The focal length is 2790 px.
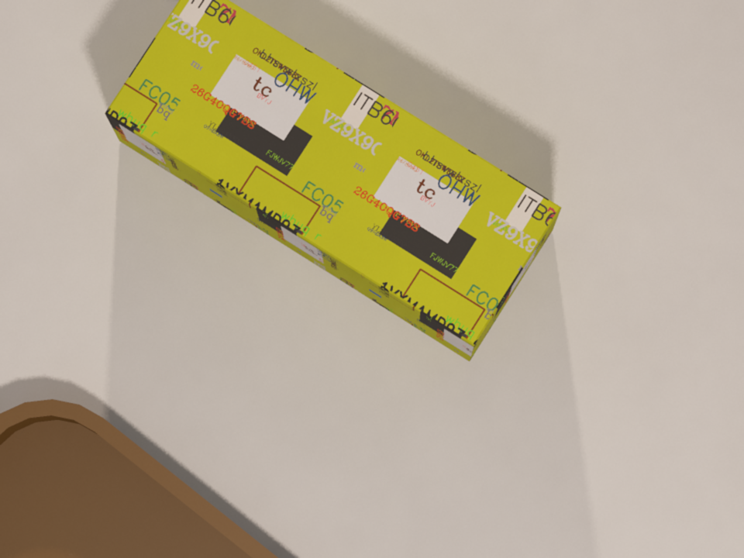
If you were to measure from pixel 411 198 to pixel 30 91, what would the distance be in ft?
0.67

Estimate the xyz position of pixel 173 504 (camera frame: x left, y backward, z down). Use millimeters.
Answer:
(92, -1302, 105)

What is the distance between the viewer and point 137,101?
125.8cm

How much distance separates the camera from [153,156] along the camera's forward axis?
1.30 metres

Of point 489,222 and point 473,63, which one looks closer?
point 489,222

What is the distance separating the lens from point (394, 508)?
1.30 meters

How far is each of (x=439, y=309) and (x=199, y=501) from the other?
14.4 centimetres

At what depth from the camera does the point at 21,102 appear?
1331 millimetres

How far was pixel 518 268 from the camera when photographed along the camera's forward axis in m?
1.25

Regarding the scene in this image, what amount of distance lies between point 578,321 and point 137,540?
231 mm

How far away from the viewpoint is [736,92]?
1.33m

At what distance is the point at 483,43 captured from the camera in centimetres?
133.3

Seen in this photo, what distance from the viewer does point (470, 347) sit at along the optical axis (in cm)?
125.7

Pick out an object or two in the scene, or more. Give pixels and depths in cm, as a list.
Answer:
- box (332,170): 125.4 cm

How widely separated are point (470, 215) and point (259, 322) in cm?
12.7

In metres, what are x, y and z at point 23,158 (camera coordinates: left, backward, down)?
(0.165, -1.327, -0.057)
